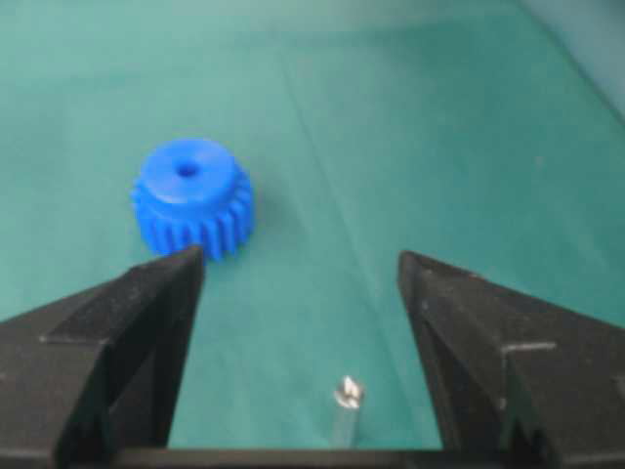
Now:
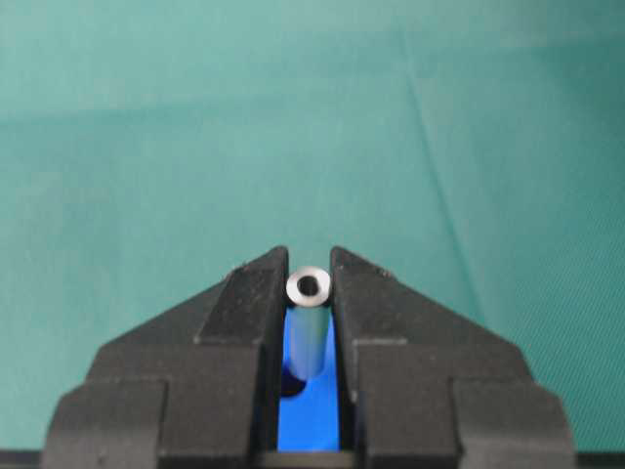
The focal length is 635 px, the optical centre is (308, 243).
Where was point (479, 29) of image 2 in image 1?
[325, 24]
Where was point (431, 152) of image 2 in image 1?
[291, 91]
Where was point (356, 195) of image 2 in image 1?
[241, 116]
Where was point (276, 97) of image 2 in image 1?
[187, 66]
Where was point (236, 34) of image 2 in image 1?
[159, 34]
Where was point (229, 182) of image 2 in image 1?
[154, 113]
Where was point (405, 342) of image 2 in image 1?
on the gripper
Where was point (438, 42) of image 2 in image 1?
[297, 32]
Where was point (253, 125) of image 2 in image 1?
[171, 82]
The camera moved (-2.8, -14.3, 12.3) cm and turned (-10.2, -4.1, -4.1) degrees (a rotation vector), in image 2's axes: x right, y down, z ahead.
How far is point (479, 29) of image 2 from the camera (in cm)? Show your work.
Same point in image 1: (325, 24)
Lens distortion: small
Without the rotation = (325, 24) rotated by (10.2, 4.1, 4.1) degrees = (395, -110)
Shift in y = -110 - 29 = -139 px
Pixels from centre = -110 - 243 = -353 px
Depth = (focal length × move down - pixels from centre × move ahead) / shift = (635 × (-14.3) - (-353) × 12.3) / (-139) = (-9080.5 - (-4341.9)) / (-139) = -4738.6 / (-139) = 34.1 cm
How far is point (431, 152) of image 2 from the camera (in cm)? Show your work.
Same point in image 1: (291, 91)
Lens distortion: small
Without the rotation = (291, 91) rotated by (10.2, 4.1, 4.1) degrees = (353, -35)
Shift in y = -35 - 152 = -187 px
Pixels from centre = -35 - 243 = -278 px
Depth = (focal length × move down - pixels from centre × move ahead) / shift = (635 × (-14.3) - (-278) × 12.3) / (-187) = (-9080.5 - (-3419.4)) / (-187) = -5661.1 / (-187) = 30.3 cm
